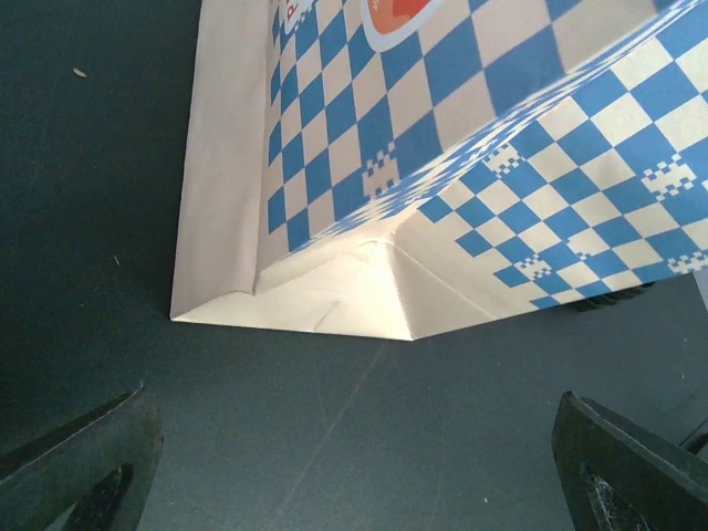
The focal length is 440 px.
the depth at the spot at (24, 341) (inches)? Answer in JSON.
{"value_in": 7}
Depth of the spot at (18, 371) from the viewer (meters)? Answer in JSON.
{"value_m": 0.17}
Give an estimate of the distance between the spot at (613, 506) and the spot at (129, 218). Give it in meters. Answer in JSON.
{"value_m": 0.21}
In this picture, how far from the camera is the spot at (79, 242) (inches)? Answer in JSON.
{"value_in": 8}
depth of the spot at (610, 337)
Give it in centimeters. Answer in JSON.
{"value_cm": 43}
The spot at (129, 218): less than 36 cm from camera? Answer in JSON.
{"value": true}
